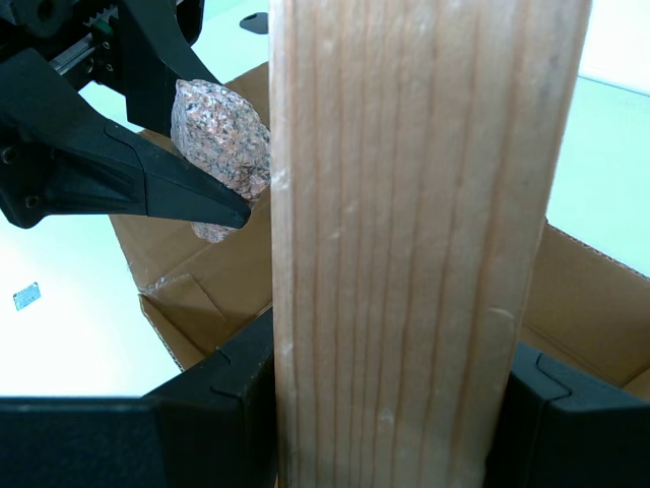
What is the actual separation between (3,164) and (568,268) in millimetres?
275

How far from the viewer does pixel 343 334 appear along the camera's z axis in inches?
2.63

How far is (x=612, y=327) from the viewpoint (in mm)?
228

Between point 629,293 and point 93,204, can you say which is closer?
point 93,204

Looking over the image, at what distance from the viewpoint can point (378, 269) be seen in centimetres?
6.2

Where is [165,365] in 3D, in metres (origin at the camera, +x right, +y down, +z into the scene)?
(-0.139, 0.099, 0.325)

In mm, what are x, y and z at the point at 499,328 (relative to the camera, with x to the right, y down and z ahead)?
(26, 13, 62)

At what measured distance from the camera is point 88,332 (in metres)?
0.355

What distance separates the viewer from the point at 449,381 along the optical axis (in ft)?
0.216

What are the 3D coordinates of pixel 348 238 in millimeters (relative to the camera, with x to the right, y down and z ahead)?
(3, -1, 62)

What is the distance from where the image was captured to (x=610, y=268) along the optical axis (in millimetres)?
212

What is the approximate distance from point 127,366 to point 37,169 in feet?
0.788

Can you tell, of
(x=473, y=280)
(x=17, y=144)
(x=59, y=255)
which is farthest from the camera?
(x=59, y=255)

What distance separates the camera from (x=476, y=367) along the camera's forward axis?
6.4cm

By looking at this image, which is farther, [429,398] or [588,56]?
[588,56]

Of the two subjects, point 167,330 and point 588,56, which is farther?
point 588,56

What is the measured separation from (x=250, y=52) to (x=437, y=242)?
65.4 cm

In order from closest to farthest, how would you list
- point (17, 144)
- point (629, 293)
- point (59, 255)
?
point (17, 144)
point (629, 293)
point (59, 255)

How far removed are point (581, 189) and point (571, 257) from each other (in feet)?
0.632

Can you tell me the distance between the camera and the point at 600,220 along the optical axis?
0.355 metres

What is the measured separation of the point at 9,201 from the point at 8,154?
18 millimetres

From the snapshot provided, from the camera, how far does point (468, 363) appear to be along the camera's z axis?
2.53 inches

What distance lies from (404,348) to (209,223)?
11.1cm
